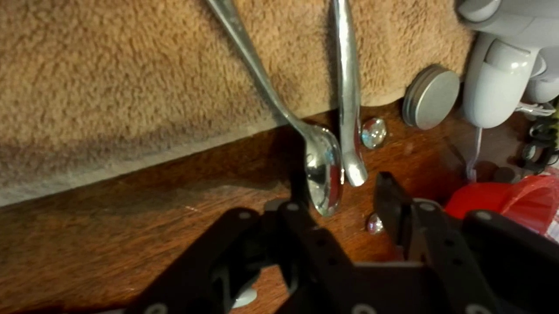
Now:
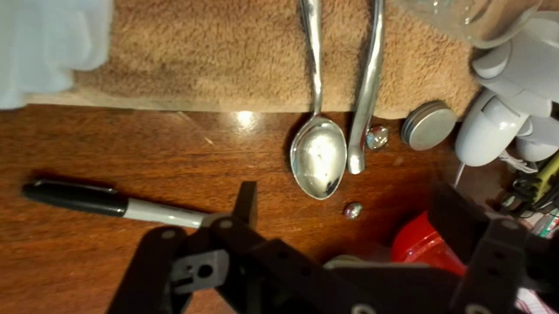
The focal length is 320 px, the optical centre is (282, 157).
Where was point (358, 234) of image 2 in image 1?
[389, 245]
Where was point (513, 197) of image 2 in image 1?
[534, 146]
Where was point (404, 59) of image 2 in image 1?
[385, 25]
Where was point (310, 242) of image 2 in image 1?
hidden
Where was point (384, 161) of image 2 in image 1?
[394, 154]
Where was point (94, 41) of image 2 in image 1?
out of view
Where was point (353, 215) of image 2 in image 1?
[378, 228]
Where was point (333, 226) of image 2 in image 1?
[359, 248]
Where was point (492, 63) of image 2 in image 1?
[484, 1]
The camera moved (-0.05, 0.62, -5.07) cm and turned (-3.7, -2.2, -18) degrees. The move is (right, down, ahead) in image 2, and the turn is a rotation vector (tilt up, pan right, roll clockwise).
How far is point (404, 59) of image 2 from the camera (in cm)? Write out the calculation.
Match in image 1: (385, 25)
Lens distortion: small
Without the rotation = (385, 25) rotated by (3.7, 2.2, 18) degrees = (442, 41)
Parallax in x = 442 - 404 = 38 px
Pixels from centre = 442 - 282 = 160 px
Depth = (focal length * move right - pixels from centre * move ahead) / parallax = (320 * (-0.05) - 160 * (-5.07)) / 38 = (-16 - (-811.2)) / 38 = 795.2 / 38 = 20.9 cm
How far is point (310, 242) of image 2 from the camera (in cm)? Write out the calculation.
Match in image 1: hidden, so can't triangulate
Depth ~ 29.6 cm
